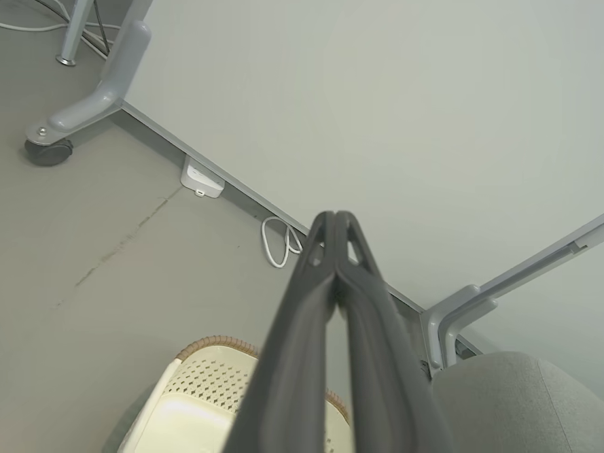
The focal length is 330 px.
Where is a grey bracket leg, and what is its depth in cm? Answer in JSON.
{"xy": [104, 101], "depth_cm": 63.5}
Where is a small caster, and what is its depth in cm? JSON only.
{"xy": [47, 156], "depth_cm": 54.9}
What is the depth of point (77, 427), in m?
0.388
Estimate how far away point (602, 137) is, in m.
0.636
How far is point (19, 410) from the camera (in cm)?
36.4
